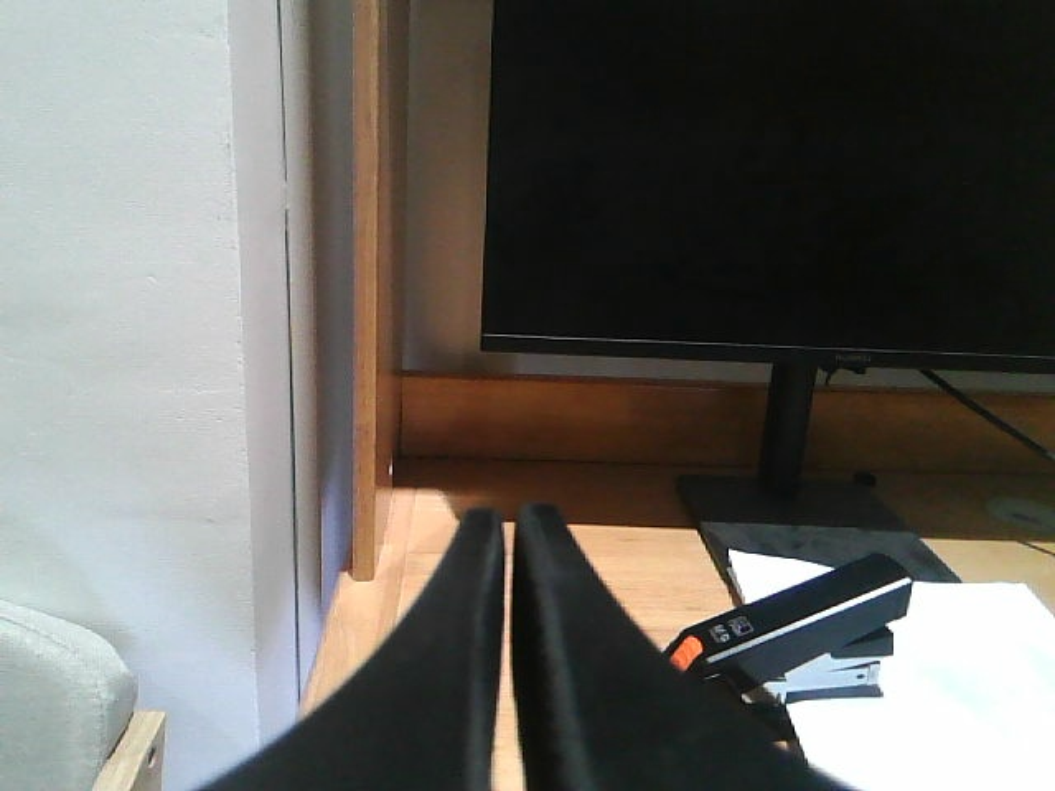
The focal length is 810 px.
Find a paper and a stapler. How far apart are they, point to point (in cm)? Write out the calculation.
Paper: pixel (961, 717), depth ≈ 43.3 cm
Stapler: pixel (815, 638), depth ≈ 43.0 cm
Offset across the image ≈ 9.0 cm
Depth offset = 43.3 - 43.0 = 0.3 cm
Distance = sqrt(offset across the image^2 + depth offset^2) = sqrt(9.0^2 + 0.3^2) = 9.0 cm
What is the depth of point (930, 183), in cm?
55.8
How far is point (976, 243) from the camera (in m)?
0.569
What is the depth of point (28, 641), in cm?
51.5
